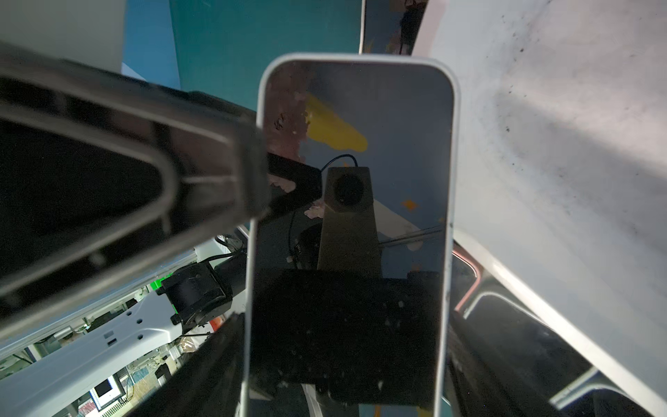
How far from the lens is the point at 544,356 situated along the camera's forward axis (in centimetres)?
17.1

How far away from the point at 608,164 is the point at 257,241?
18.6 cm

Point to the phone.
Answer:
[353, 217]

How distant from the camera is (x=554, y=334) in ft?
0.537

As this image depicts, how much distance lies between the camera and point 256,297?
7.7cm

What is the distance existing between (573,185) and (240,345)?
194mm

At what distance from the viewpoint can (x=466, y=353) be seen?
0.067 m

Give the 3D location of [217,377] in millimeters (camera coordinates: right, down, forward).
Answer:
(-36, 53, 73)

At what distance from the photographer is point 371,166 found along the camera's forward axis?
0.075 metres

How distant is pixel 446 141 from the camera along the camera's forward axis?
0.240ft

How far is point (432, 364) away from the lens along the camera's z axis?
7.7cm

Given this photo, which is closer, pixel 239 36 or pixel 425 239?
pixel 425 239

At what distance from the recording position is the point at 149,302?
0.320m

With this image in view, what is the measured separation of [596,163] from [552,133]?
0.085ft

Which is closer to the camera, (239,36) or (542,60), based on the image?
(542,60)

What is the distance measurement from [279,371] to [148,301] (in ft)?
1.143

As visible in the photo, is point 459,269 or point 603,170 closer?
point 603,170

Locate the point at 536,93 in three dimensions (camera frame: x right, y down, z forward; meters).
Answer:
(0.120, -0.057, 0.138)
